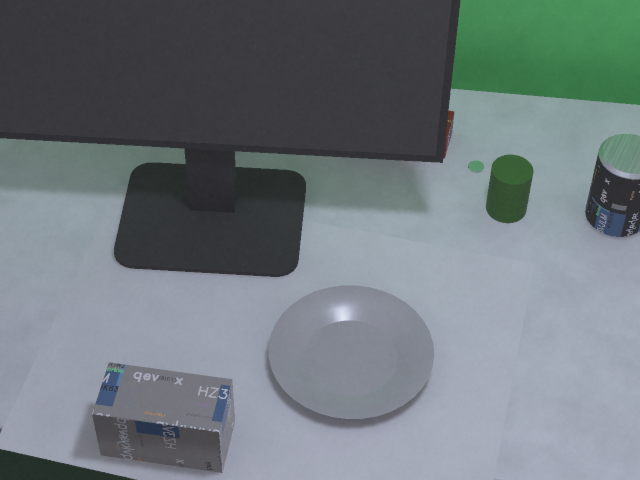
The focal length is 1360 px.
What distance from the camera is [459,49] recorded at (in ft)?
6.08

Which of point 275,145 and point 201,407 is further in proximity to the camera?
point 275,145

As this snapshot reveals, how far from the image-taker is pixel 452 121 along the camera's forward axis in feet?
5.67

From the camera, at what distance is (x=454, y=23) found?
139.6 cm

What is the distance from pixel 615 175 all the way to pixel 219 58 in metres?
0.48

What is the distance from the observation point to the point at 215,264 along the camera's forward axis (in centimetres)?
159.7

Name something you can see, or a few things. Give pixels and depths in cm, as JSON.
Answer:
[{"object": "plate", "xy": [351, 352], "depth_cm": 152.2}, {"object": "box", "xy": [164, 417], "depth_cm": 137.4}]

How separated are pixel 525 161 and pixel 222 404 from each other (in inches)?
19.66

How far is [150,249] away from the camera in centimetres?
161.2

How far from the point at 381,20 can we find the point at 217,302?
39.0cm

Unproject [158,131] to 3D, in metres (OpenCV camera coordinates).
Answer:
(-0.183, -0.123, 1.542)

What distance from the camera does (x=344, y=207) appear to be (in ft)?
5.49

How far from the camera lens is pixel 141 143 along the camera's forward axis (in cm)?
155.9

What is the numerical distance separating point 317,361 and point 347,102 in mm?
289

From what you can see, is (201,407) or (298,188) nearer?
(201,407)

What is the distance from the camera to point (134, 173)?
1694 millimetres

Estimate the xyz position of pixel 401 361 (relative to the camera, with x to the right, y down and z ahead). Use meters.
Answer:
(0.091, 0.135, 1.512)

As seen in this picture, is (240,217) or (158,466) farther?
(240,217)
